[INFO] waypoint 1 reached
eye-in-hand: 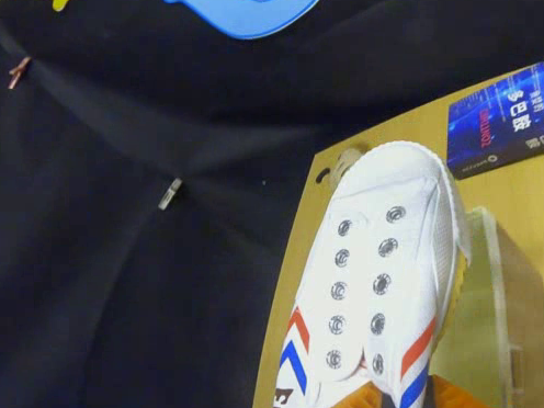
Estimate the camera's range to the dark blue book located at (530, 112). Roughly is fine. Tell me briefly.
It's 0.38 m away.
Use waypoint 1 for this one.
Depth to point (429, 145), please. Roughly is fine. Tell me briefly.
The camera is 0.60 m from point (429, 145).
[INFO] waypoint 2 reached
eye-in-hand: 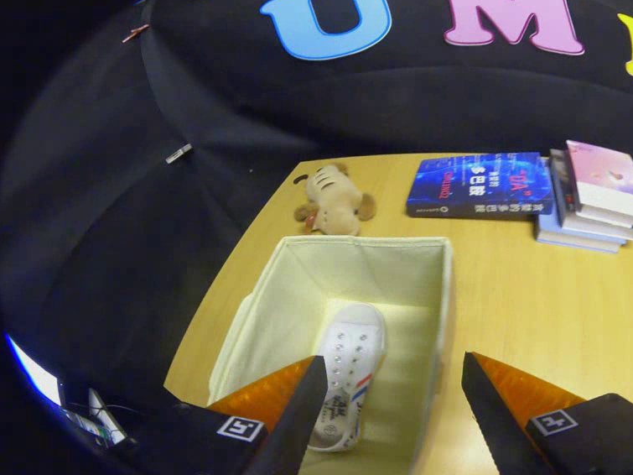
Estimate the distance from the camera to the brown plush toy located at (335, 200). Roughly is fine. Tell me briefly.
It's 0.54 m away.
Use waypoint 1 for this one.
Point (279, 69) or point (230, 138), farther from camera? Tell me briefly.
It would be point (230, 138).
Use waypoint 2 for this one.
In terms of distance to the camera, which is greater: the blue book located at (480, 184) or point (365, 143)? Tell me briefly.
My answer is point (365, 143).
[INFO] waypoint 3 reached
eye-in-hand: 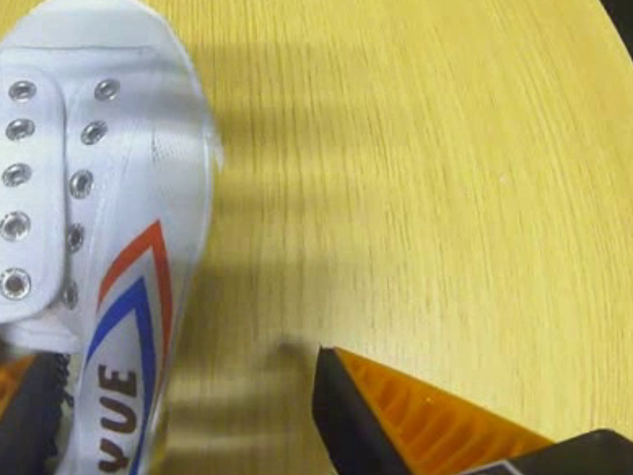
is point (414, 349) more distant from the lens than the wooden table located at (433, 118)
No.
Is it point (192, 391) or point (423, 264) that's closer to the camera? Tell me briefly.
Going with point (192, 391).
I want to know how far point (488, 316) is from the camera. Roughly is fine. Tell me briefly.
Roughly 0.19 m.
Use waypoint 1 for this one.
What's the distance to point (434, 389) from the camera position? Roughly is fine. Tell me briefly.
0.11 m from the camera.
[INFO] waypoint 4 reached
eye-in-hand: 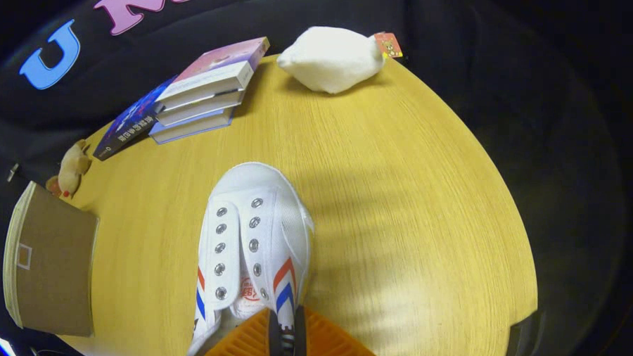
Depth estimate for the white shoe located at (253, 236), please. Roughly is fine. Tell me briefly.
About 0.14 m from the camera.
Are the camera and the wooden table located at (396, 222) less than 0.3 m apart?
Yes.
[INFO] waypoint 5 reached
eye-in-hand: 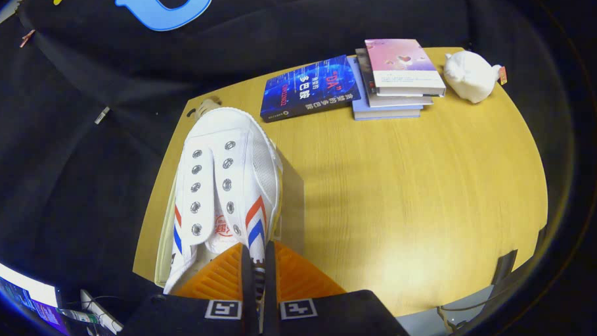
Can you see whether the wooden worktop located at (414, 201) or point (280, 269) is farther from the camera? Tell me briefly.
My answer is the wooden worktop located at (414, 201).
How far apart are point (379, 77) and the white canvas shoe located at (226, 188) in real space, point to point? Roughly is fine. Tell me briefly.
About 0.44 m, straight-line.
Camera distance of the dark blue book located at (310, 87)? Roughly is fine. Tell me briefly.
Maybe 0.52 m.
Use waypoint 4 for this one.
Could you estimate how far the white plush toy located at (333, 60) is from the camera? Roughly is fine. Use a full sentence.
The white plush toy located at (333, 60) sits about 0.30 m away.
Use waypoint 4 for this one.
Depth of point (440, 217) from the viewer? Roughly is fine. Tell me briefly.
I'd say 0.21 m.
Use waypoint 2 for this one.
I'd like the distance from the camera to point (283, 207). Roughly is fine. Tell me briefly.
Point (283, 207) sits about 0.76 m away.
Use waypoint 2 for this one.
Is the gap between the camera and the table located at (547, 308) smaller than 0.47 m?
Yes.
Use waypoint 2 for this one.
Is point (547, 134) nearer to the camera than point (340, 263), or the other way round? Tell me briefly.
Point (340, 263) is closer to the camera.
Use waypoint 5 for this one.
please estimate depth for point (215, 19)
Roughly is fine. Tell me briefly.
Depth: 0.52 m.
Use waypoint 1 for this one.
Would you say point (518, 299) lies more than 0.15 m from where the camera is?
Yes.
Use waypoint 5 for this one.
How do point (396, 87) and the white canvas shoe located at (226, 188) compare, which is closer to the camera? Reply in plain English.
The white canvas shoe located at (226, 188), by the look of it.
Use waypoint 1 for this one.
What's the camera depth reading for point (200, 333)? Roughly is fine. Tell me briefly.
It's about 0.96 m away.
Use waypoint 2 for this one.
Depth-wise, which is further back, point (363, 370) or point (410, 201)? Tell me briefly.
Point (410, 201) is deeper.
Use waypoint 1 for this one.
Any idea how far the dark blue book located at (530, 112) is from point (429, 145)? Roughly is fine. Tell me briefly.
Just about 0.23 m.
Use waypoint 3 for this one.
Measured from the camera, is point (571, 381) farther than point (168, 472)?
Yes.
